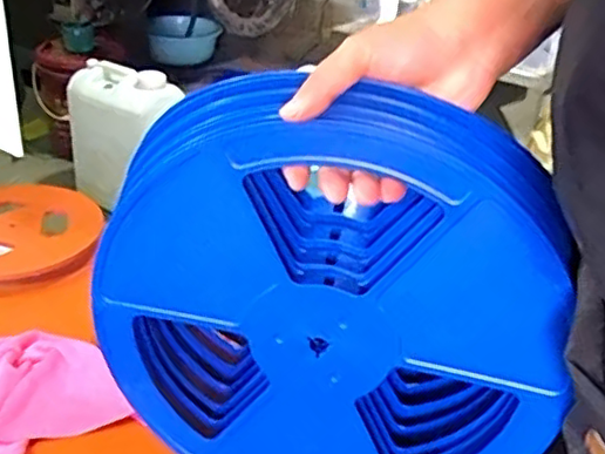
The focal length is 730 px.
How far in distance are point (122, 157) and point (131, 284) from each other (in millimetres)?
1468

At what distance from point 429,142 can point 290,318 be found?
0.15 m

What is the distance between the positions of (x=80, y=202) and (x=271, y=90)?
0.77 m

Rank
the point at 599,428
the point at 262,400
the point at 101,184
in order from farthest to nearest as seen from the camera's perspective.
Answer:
1. the point at 101,184
2. the point at 262,400
3. the point at 599,428

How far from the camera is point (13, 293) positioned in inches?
39.05

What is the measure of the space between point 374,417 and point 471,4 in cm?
32.4

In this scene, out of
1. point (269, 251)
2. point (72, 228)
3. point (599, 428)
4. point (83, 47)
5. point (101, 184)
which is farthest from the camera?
point (83, 47)

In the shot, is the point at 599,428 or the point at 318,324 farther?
the point at 318,324

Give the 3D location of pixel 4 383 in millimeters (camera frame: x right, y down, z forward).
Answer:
(-338, 177, 808)

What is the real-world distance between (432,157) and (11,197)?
0.89m

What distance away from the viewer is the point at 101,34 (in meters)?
2.26

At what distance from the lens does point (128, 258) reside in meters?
0.49

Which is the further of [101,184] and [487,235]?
[101,184]

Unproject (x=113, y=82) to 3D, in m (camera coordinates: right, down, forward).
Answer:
(-0.505, -0.385, 1.910)

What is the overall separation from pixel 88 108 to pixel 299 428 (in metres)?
1.48

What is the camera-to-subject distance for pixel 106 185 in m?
1.90

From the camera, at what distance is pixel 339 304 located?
0.49 meters

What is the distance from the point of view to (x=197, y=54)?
2598 millimetres

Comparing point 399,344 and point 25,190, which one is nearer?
point 399,344

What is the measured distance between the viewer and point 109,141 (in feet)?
6.12

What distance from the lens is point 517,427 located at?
50.7 cm

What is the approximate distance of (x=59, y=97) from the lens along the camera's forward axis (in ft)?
7.21

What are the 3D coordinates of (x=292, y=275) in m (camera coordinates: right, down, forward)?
(-0.007, 0.032, 0.491)
